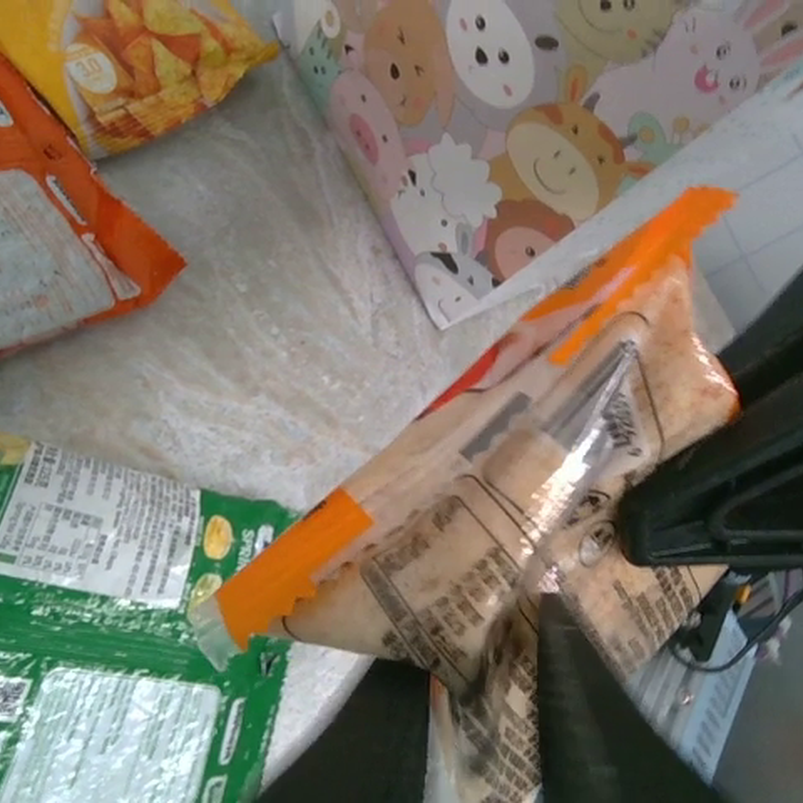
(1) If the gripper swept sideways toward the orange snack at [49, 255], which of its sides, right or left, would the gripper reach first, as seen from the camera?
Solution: right
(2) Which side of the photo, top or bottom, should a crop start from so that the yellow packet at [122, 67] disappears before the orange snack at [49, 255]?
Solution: top
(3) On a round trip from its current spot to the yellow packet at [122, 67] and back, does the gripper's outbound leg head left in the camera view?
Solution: yes
